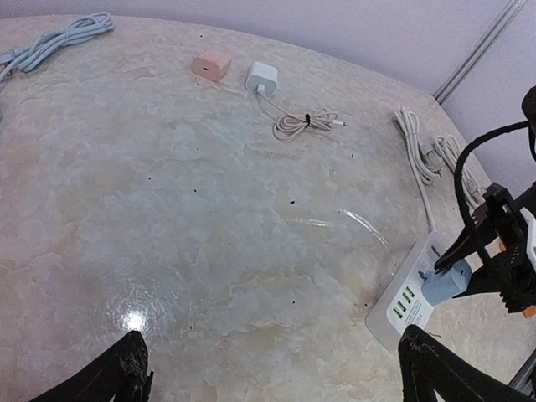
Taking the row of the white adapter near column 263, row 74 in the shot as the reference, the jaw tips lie below it.
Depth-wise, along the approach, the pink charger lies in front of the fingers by 342 millimeters.
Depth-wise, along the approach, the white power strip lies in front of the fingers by 119 millimeters.
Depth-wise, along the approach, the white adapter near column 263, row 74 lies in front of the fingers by 360 millimeters.
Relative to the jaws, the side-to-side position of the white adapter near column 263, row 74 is 7 millimeters left.
